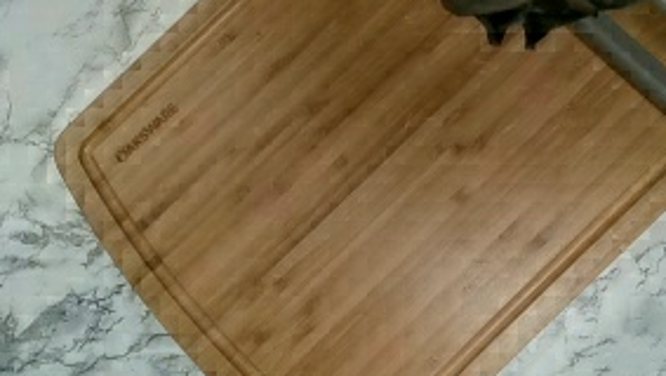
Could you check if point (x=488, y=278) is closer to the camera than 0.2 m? nope
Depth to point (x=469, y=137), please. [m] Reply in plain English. 0.434 m.
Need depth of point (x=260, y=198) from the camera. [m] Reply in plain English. It's roughly 0.456 m from the lens.
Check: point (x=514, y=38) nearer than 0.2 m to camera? nope
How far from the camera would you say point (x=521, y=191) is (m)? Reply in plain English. About 0.426 m from the camera.
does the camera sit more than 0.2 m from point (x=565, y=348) yep
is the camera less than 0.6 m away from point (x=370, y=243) yep
